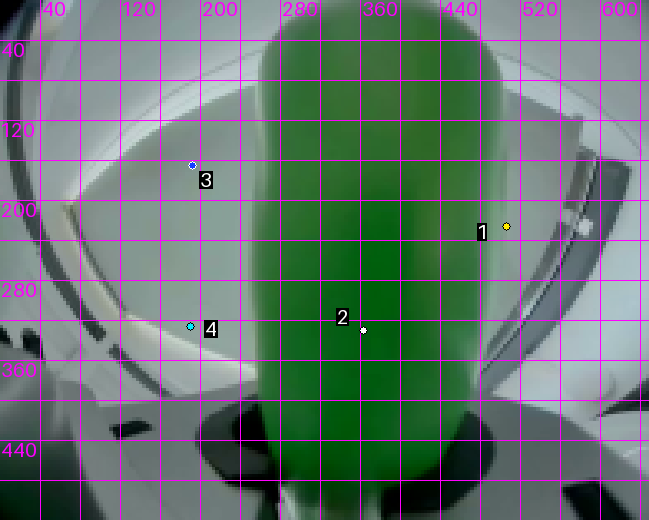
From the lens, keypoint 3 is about 28.0 cm away.
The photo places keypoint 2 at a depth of 4.4 cm.
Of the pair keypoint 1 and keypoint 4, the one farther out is keypoint 4.
